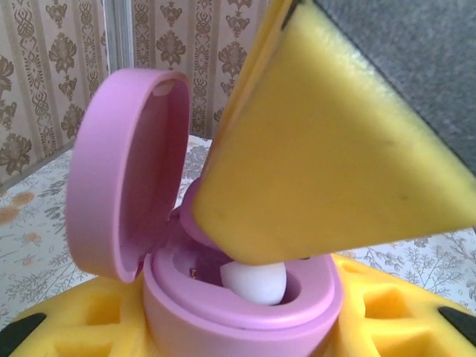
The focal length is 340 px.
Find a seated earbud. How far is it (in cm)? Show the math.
Pixel: (261, 285)
Opposite edges: (223, 282), (285, 284)
Span in the image = √((285 − 223)² + (284 − 282)²) = 62 px
Actual span ≈ 1.2 cm
Distance = focal length × actual span / span in the image = 340 × 1.2 / 62 = 6.6 cm
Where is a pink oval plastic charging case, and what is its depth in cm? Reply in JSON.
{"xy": [110, 191], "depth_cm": 5.1}
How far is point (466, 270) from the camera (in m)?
0.458
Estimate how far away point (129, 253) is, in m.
0.070
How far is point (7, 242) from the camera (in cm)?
42.6
